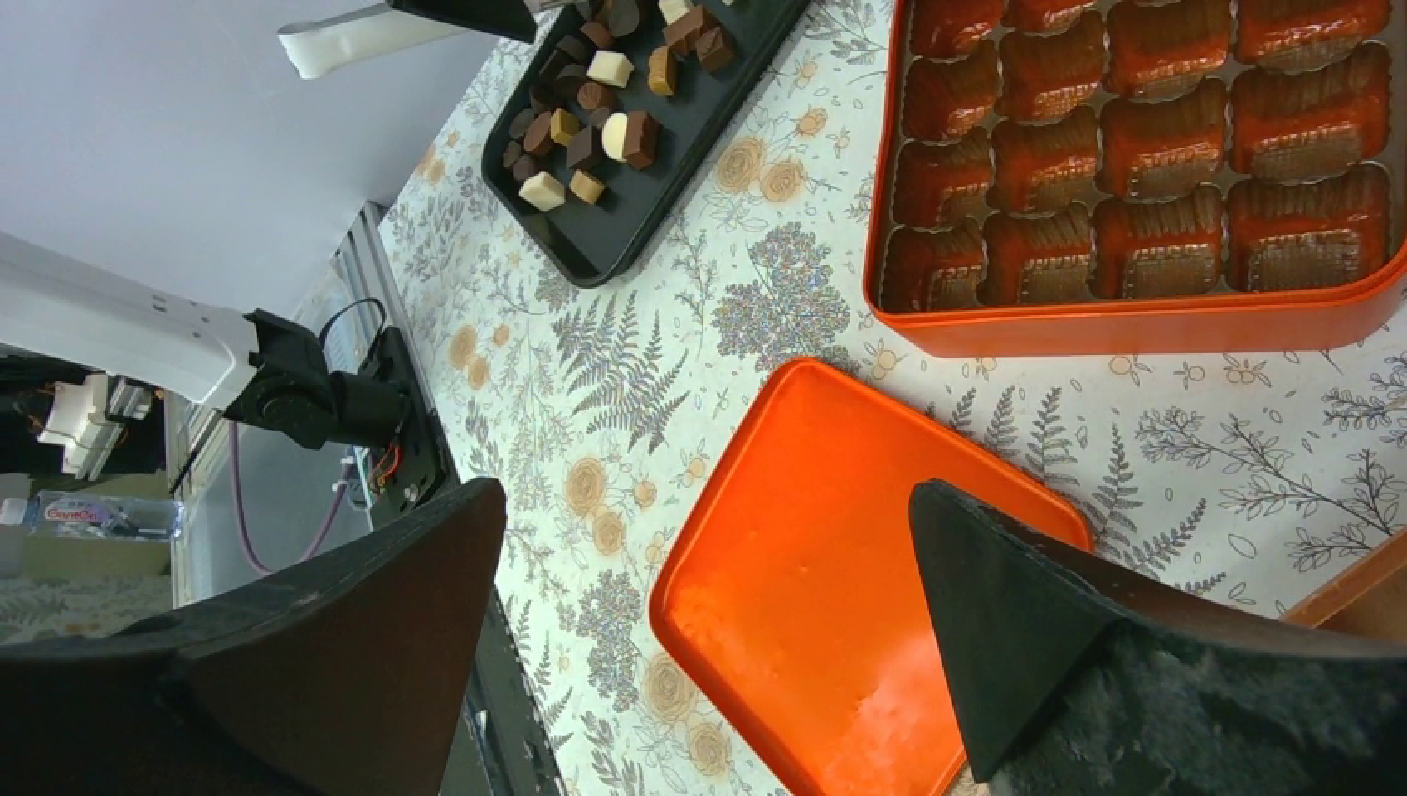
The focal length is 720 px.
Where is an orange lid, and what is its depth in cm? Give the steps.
Location: (788, 609)
Opposite edges: (758, 753), (946, 429)
Size in pixels = √((946 − 758)² + (753 − 429)²) = 375 px
True size ≈ 18.8 cm
Distance = focal length × true size ÷ size in pixels = 720 × 18.8 ÷ 375 = 36.1 cm
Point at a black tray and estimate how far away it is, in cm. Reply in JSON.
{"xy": [593, 239], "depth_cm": 54.2}
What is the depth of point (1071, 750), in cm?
8.4
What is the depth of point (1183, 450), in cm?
28.4
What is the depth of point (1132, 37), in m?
0.297
